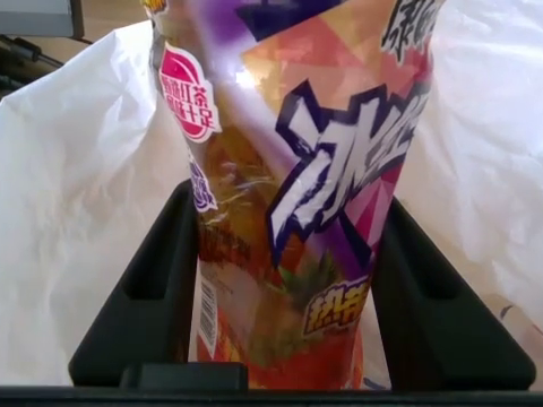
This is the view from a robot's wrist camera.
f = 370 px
Which object, the point at 63,27 or the point at 446,163, has more distance to the camera?
the point at 63,27
i need the depth for the point at 40,31
roughly 25.3 cm
The point at 270,135 and the point at 94,33: which is further from the camera?
the point at 94,33
Going by depth from the camera, is the point at 79,204 the nearer one relative to the point at 511,388? True or false?
false
How distant is the point at 511,388 from the point at 446,163?
roughly 9.3 cm
Not the pixel distance, the real one: how far is the point at 79,204 from the point at 270,135?
roughly 8.3 cm
